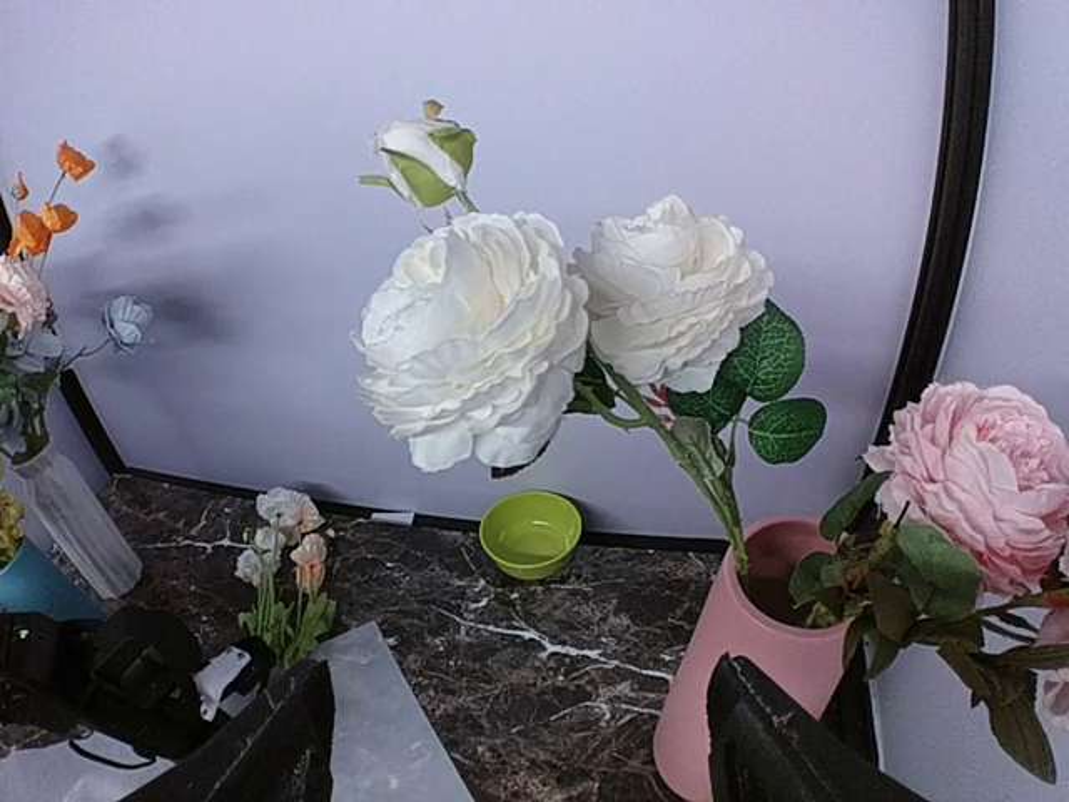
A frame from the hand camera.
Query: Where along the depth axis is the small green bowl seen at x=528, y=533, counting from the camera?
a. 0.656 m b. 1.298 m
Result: a.
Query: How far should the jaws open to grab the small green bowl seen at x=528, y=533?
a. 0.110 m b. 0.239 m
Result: a.
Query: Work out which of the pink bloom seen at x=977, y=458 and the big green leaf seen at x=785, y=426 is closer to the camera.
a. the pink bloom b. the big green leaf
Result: a.
